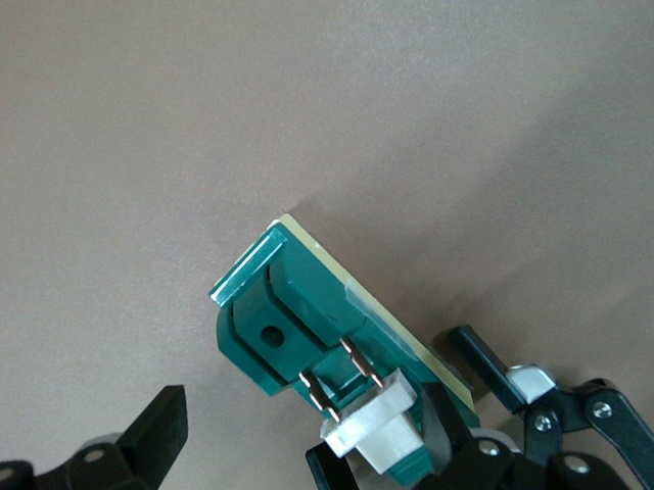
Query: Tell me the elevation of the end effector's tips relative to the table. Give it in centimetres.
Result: 2.6 centimetres
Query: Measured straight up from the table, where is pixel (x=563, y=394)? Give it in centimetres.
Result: 3.2 centimetres
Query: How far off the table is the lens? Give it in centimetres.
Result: 16.9 centimetres
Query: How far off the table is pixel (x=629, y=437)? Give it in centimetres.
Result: 4.2 centimetres
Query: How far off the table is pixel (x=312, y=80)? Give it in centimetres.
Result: 0.0 centimetres
